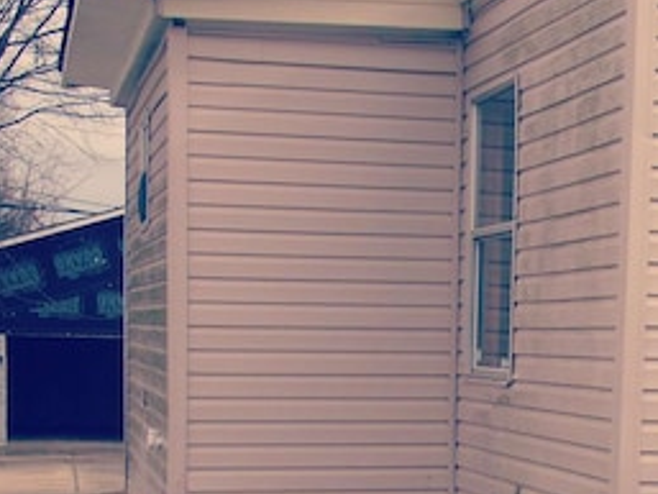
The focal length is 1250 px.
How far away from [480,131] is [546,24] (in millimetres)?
1078

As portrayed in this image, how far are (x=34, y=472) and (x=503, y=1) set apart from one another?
12722mm

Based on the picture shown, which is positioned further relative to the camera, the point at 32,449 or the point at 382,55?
the point at 32,449

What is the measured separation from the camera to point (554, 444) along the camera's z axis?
5602 millimetres

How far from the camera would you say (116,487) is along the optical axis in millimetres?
15278

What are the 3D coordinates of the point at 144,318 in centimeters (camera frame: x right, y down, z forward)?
(-125, 49, 856)

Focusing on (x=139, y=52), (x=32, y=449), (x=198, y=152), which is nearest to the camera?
(x=198, y=152)

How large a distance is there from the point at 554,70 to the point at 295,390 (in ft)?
7.50

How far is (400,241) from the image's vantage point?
6937 millimetres

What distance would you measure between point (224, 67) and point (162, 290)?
1495mm

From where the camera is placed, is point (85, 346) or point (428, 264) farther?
point (85, 346)

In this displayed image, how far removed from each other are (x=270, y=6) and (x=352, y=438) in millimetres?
2391

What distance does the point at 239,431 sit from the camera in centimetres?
680

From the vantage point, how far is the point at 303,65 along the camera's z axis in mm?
6831

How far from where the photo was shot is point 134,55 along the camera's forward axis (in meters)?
8.41

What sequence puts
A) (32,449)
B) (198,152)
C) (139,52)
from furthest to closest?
1. (32,449)
2. (139,52)
3. (198,152)

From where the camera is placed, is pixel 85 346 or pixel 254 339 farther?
pixel 85 346

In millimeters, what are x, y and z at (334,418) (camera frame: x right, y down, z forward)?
(30, 943, 6870)

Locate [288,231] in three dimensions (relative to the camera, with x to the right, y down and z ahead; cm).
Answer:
(-22, -8, 685)

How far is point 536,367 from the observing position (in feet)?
19.2

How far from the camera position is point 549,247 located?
580 cm

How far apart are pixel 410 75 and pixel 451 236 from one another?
92 cm

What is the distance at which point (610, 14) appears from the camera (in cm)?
521
